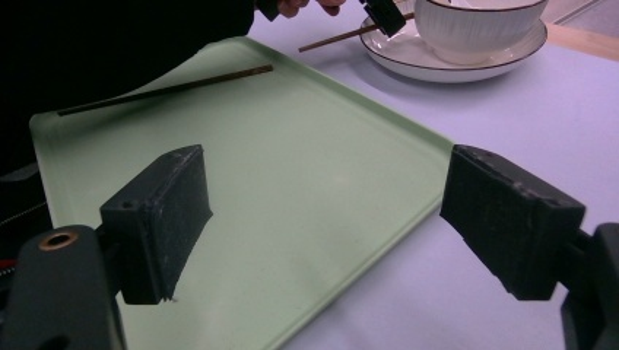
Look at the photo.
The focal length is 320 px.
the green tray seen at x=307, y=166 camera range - 10.0 inches.
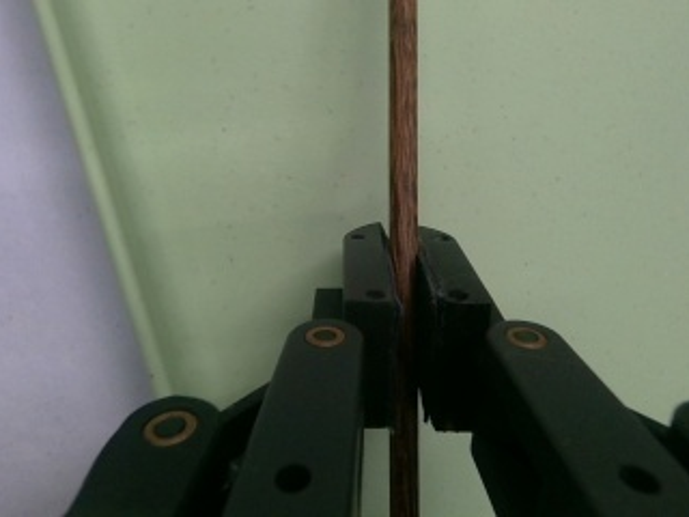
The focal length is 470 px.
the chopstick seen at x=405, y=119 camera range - 3.5 inches.
